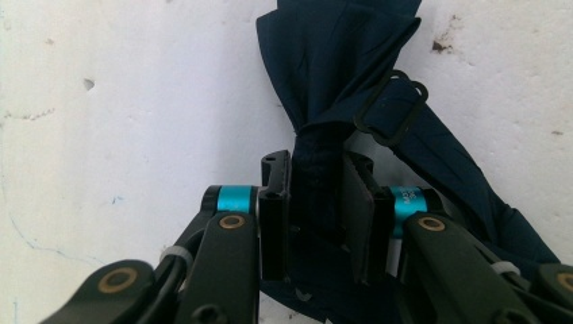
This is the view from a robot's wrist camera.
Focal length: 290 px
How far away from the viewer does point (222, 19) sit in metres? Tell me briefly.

The distance between the lens and point (222, 19) is 0.119 m.

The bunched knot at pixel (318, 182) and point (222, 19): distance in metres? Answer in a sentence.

A straight line from the bunched knot at pixel (318, 182) to point (222, 19) would be 0.079 m long.

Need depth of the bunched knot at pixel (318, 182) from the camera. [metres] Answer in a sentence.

From where the picture was taken, the bunched knot at pixel (318, 182) is about 0.094 m away.

